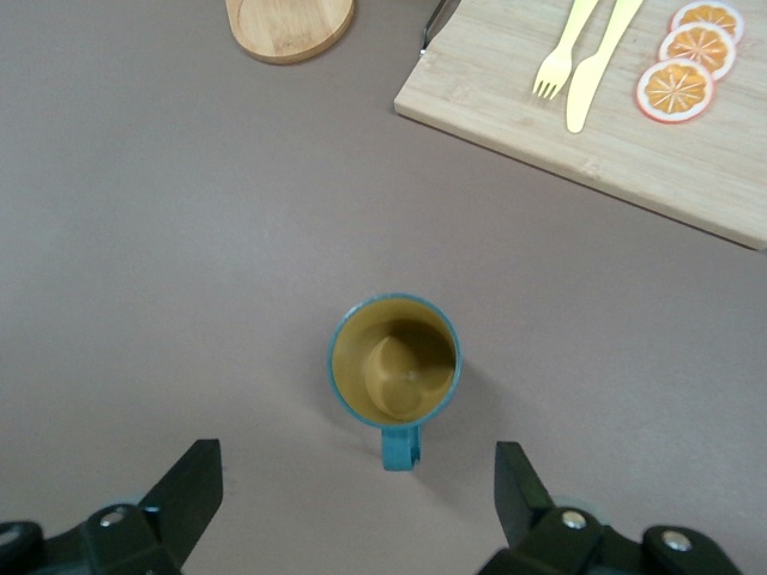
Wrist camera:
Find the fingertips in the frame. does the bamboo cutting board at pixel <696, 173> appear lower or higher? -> The bamboo cutting board at pixel <696, 173> is higher in the frame.
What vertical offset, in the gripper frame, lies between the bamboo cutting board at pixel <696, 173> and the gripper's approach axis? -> Nudge it 0.140m up.
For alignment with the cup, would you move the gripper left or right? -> Hmm, right.
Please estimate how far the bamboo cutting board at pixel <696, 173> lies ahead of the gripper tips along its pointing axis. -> Around 0.219m forward.
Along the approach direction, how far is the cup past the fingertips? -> The cup is 0.217m ahead.
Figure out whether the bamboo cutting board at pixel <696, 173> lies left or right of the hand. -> Hmm, right.
